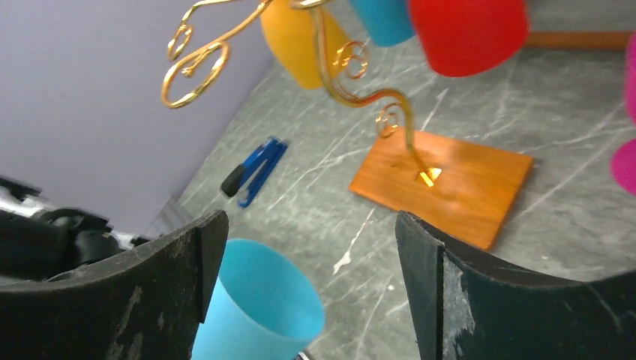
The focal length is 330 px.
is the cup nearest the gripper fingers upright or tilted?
It looks tilted in the view, with its rim facing up and to the right.
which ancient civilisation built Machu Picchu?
Machu Picchu was built by the Inca.
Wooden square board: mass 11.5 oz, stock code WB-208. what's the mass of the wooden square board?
11.5 oz
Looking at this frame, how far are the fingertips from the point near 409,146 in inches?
About 10.0 in
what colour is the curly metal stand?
gold
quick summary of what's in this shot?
Black gripper fingers are over a grey veined surface with a light blue cup between them, near a curly gold metal stand, a square wooden board and several other colourful cups.
